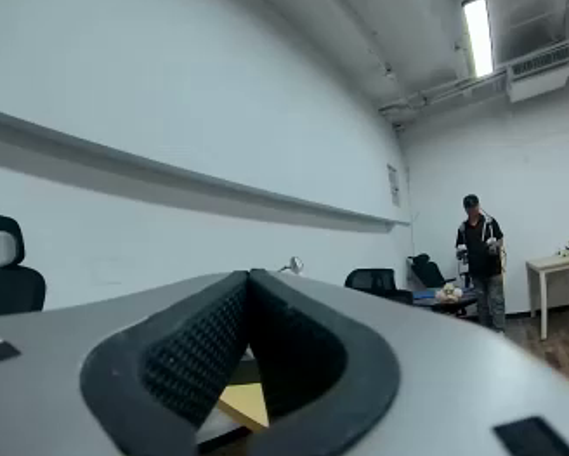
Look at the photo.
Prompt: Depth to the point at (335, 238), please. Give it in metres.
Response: 2.39

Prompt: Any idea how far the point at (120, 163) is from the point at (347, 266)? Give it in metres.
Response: 2.13

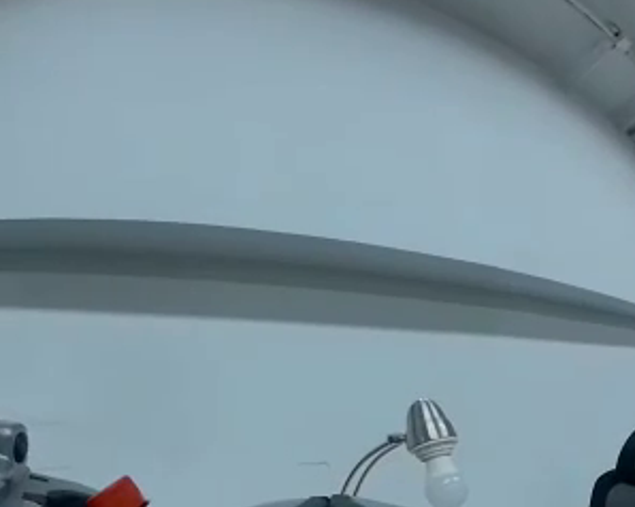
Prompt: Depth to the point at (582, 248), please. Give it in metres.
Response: 1.04

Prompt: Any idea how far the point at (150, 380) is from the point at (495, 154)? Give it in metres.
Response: 1.28

